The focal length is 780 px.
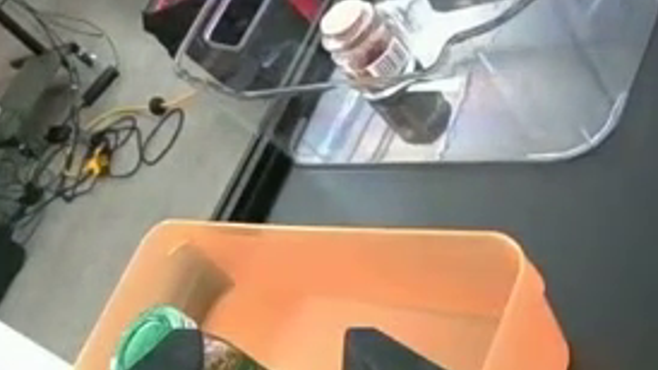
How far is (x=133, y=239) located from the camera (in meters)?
2.309

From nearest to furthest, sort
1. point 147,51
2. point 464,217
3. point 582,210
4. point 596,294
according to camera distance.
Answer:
point 596,294 → point 582,210 → point 464,217 → point 147,51

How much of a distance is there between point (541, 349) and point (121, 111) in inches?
108.55

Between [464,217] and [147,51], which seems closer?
[464,217]

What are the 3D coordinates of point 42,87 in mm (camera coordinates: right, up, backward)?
(-1299, 444, -3393)

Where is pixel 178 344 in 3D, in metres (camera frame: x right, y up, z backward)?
(-0.019, -0.020, -0.096)

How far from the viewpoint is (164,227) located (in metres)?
0.467

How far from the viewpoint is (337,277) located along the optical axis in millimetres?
417

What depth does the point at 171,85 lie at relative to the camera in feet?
9.136

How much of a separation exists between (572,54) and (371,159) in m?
0.128

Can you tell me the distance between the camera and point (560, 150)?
41.7 centimetres

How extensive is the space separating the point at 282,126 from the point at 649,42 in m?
0.237

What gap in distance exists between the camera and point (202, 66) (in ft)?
1.673

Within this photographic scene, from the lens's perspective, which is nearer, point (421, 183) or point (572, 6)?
point (572, 6)

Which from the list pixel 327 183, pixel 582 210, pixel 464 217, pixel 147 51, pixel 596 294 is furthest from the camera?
pixel 147 51

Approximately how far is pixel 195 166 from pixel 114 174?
0.451 meters

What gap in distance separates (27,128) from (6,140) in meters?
0.107

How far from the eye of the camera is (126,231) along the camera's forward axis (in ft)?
7.738

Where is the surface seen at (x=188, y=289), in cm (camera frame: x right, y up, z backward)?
(-9.1, -6.7, -49.1)

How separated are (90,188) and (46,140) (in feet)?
2.070

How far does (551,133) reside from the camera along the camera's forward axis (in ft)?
1.407

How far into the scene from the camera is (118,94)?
9.917 ft
